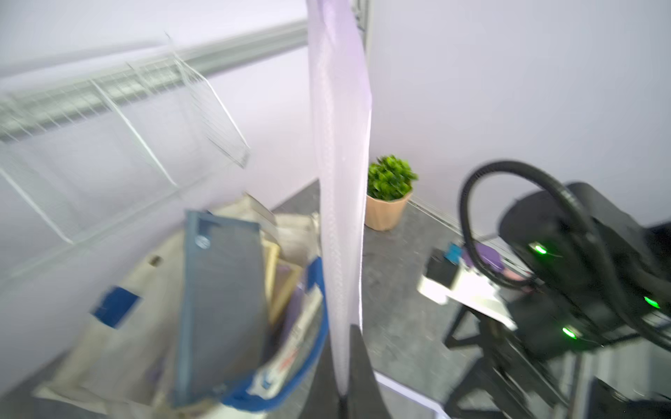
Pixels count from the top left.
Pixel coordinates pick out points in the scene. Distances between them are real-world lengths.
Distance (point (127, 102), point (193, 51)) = 11.9cm
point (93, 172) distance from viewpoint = 36.0cm
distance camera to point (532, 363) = 20.2cm
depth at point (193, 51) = 36.6cm
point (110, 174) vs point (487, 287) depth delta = 14.7cm
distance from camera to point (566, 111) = 42.2cm
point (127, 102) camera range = 32.8cm
